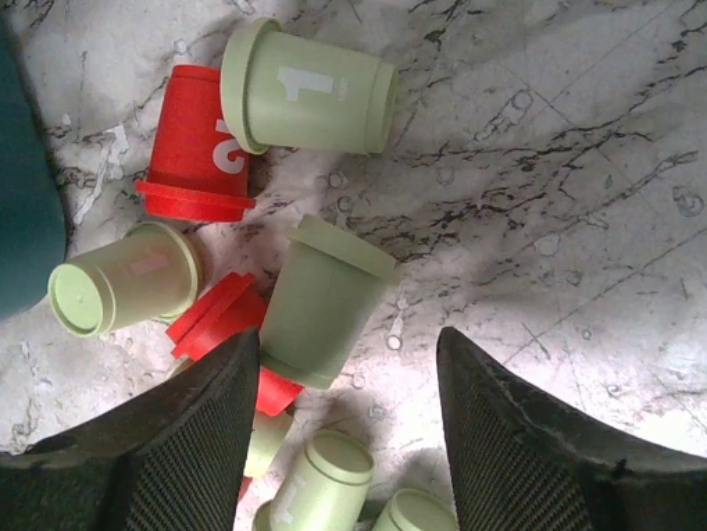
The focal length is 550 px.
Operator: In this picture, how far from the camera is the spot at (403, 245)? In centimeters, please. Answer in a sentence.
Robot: Seen from the camera, the spot at (403, 245) lies at a depth of 17.0 cm.
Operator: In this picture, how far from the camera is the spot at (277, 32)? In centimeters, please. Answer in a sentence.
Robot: Seen from the camera, the spot at (277, 32) lies at a depth of 14.6 cm.
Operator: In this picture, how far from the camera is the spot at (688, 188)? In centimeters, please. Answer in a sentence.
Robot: Seen from the camera, the spot at (688, 188) lies at a depth of 13.9 cm.
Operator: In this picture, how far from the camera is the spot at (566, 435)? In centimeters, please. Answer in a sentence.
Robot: Seen from the camera, the spot at (566, 435) lies at a depth of 7.9 cm.
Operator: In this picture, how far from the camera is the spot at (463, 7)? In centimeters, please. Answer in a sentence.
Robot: Seen from the camera, the spot at (463, 7) lies at a depth of 14.9 cm.
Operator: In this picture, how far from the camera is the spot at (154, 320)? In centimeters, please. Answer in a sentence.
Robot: Seen from the camera, the spot at (154, 320) lies at a depth of 21.3 cm.
